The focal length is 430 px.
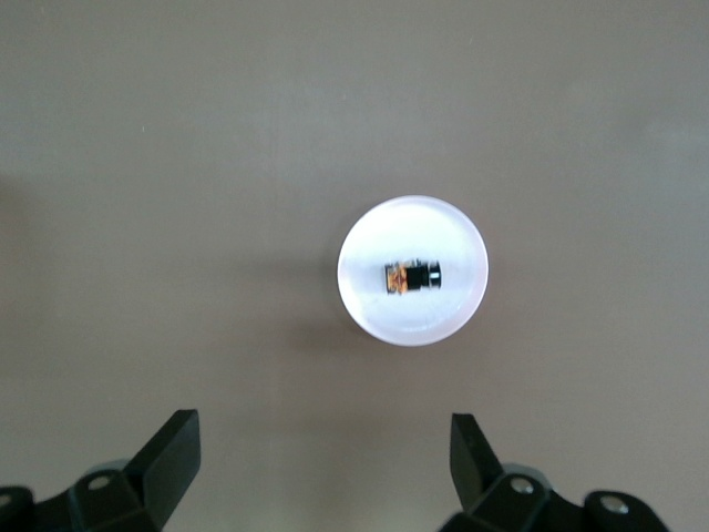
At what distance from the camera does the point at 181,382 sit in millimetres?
563

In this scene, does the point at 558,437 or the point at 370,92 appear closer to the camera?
the point at 370,92

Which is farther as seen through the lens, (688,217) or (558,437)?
(558,437)

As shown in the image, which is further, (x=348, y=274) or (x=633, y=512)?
(x=348, y=274)

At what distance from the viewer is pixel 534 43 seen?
0.503 meters

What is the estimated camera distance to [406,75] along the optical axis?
1.660 ft

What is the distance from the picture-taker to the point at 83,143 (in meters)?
0.510

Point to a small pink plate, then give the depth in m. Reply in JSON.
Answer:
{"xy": [410, 321], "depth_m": 0.553}

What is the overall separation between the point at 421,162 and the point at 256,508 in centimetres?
52.0

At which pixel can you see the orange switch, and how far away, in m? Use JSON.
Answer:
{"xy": [412, 276], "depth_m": 0.514}

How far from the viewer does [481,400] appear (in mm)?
578

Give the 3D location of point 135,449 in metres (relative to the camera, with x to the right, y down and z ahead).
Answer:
(-0.301, 0.247, 0.578)

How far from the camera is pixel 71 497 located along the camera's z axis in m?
0.102

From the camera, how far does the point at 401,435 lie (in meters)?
0.584

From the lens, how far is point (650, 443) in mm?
594

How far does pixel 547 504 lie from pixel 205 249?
0.500m

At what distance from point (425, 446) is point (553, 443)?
178 millimetres

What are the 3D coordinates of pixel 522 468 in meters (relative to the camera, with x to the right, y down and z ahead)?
(0.231, 0.281, 0.596)

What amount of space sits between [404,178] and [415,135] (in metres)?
0.053
